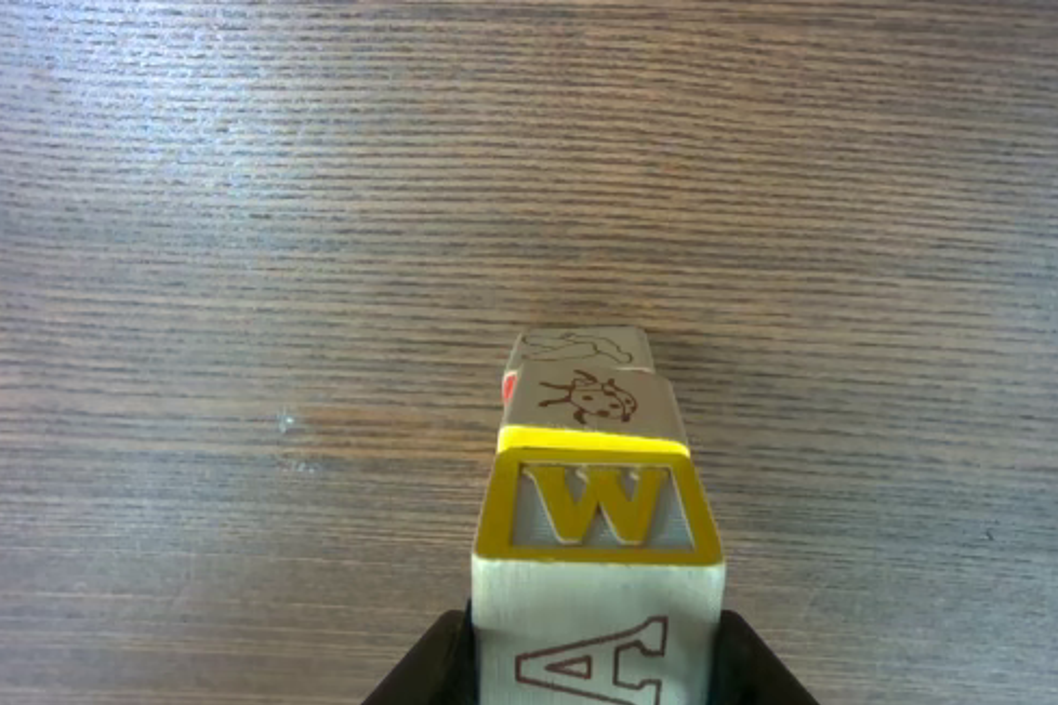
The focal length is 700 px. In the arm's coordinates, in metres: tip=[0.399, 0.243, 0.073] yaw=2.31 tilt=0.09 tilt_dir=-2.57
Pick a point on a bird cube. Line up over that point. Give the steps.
Bird cube: pixel (572, 347)
Going straight down, the gripper lands at: (591, 644)
Offset right in the image: about -0.004 m
Offset up in the image: about 0.022 m
Image right, in the arm's axes = (cos(yaw), sin(yaw)) = (cos(2.31), sin(2.31)) = (-0.674, 0.739)
Image up, in the arm's axes = (-sin(yaw), cos(yaw)) = (-0.739, -0.674)
Move = offset right * image right + offset up * image up = -0.004 * (-0.674, 0.739) + 0.022 * (-0.739, -0.674) = (-0.014, -0.018) m
Target = tip + move = (0.399, 0.243) + (-0.014, -0.018) = (0.385, 0.225) m
Length of the move = sqrt((-0.014)^2 + (-0.018)^2) = 0.023 m
Lined up to begin with (within 0.02 m)? 0.023 >= 0.02, so no
